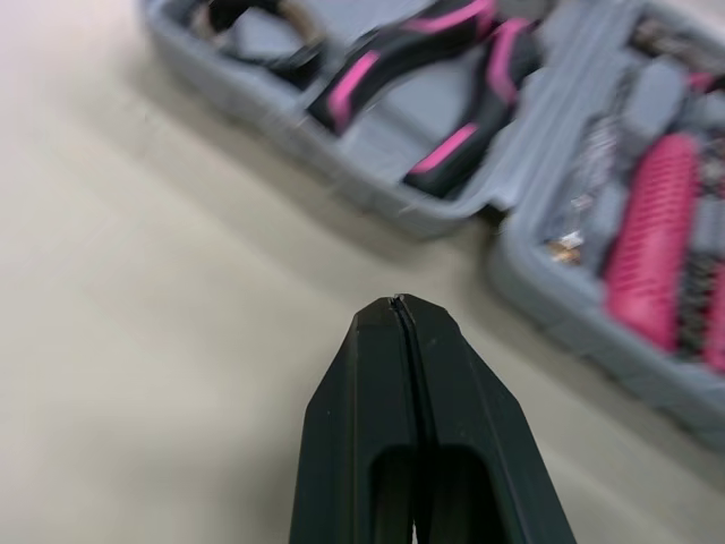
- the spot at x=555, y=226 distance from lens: 5.1 inches.
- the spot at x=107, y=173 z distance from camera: 4.7 inches.
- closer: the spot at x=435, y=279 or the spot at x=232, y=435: The spot at x=232, y=435.
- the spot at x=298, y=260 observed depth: 4.7 inches.
